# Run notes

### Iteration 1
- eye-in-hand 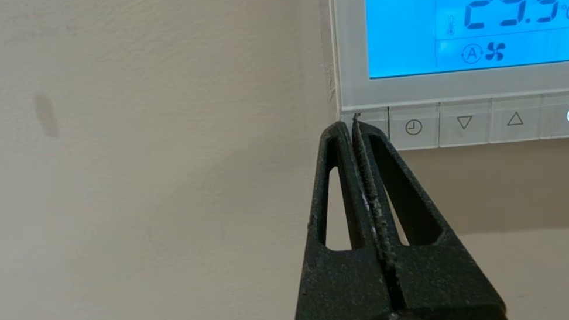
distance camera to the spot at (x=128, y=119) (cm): 13.9
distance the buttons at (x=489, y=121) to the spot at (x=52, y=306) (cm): 19.5
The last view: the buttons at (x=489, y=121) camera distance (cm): 11.3
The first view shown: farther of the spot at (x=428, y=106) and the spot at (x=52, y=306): spot at (x=52, y=306)

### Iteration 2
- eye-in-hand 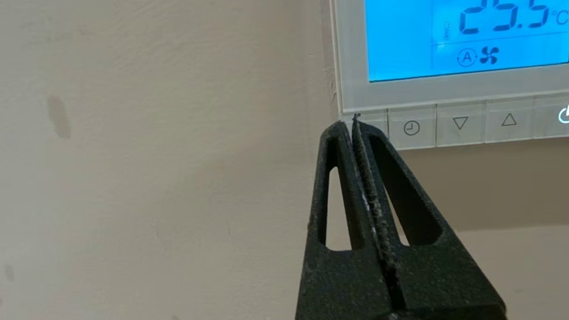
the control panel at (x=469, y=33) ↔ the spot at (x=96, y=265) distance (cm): 17.3
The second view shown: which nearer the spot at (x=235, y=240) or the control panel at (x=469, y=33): control panel at (x=469, y=33)

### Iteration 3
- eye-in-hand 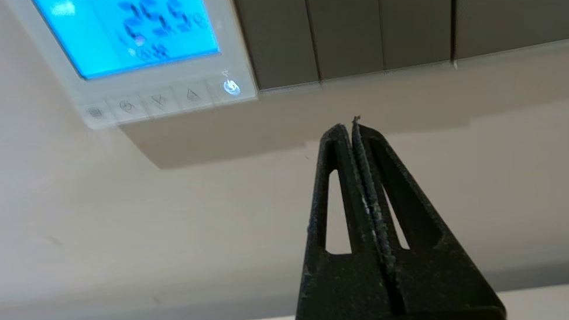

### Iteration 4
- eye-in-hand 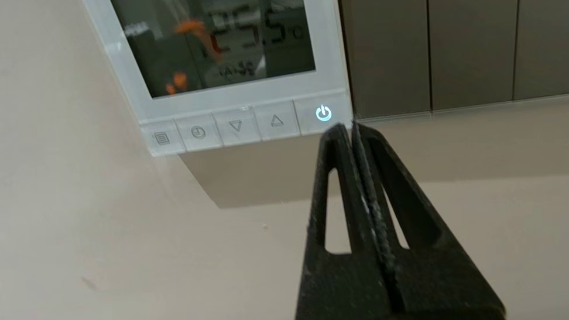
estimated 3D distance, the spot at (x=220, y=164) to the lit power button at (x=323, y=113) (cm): 5.9
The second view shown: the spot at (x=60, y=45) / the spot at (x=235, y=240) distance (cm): 9.8

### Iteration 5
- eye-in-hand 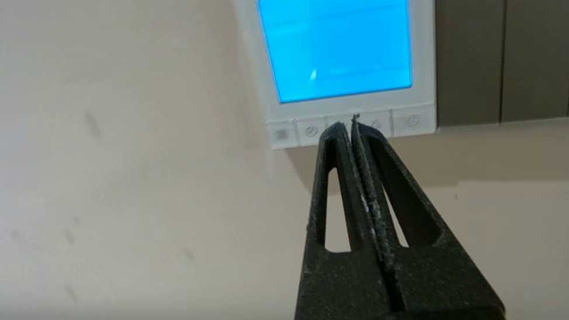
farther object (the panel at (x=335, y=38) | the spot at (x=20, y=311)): spot at (x=20, y=311)
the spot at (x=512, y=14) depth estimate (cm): 14.6
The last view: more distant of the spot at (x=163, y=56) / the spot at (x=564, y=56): spot at (x=163, y=56)
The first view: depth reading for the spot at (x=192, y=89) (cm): 13.3
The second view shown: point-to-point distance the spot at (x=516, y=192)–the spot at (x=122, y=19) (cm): 15.7
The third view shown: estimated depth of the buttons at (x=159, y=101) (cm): 16.6
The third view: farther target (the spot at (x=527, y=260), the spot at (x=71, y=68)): spot at (x=527, y=260)
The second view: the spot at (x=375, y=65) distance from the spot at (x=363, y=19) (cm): 1.4
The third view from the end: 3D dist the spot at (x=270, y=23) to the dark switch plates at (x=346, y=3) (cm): 3.0
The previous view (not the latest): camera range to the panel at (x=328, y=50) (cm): 12.4
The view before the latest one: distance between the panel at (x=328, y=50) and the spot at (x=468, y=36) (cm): 4.6
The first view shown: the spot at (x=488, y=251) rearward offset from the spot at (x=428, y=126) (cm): 3.0
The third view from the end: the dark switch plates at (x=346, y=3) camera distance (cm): 14.0
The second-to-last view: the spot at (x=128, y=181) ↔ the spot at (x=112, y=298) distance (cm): 9.1
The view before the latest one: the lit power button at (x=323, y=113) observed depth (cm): 13.5
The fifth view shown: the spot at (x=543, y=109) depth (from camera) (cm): 16.0
